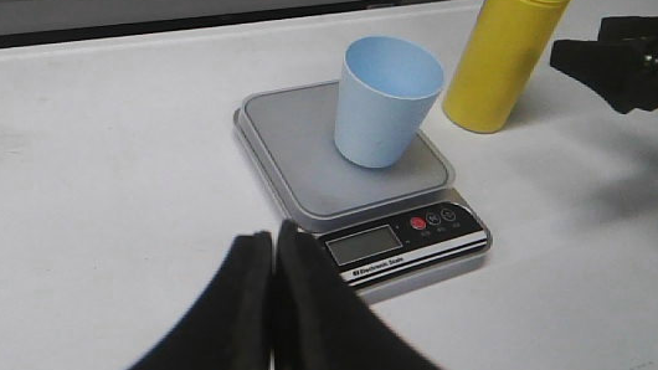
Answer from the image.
<question>More than 49 mm wide: is that true of the cup? Reply YES or NO.</question>
<answer>YES</answer>
<question>The cup, length end to end? Reply in plain English.</question>
<answer>I'd put the cup at 101 mm.</answer>
